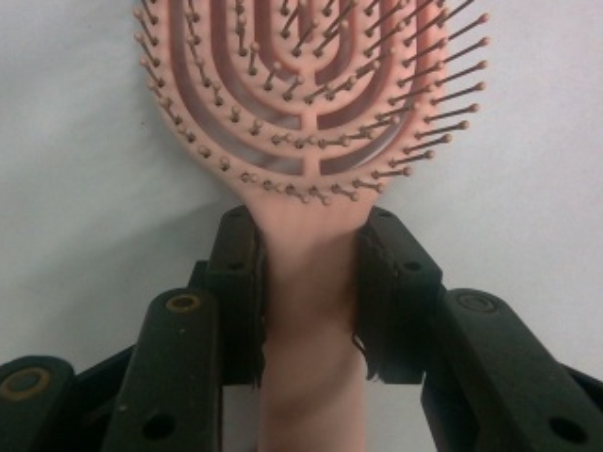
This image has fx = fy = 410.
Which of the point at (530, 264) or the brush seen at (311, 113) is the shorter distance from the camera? The brush seen at (311, 113)
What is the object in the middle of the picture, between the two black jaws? It is a pink hairbrush.
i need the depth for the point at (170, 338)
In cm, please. ~6.1 cm
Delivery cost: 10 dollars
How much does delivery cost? Delivery costs 10 dollars.
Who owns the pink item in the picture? The photo can't show who owns it, so I can't tell.
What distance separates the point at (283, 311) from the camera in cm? ~9.0 cm
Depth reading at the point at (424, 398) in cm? ~7.7 cm
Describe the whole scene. A pink hairbrush with an open, curved-slot head and ball-tipped bristles lies against a plain pale surface. Its handle sits between the two black jaws of a gripper, which reach in from the bottom of the picture.
